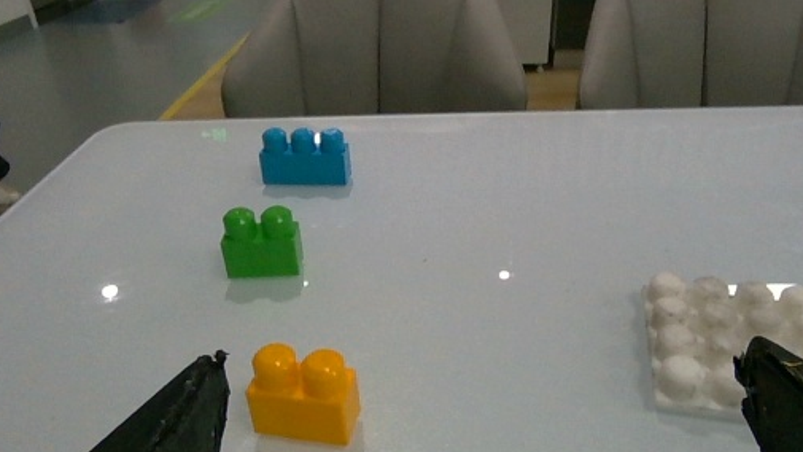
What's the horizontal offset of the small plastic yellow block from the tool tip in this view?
left by 7.0 centimeters
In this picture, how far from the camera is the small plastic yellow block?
38.4 centimeters
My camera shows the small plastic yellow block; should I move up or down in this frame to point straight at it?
down
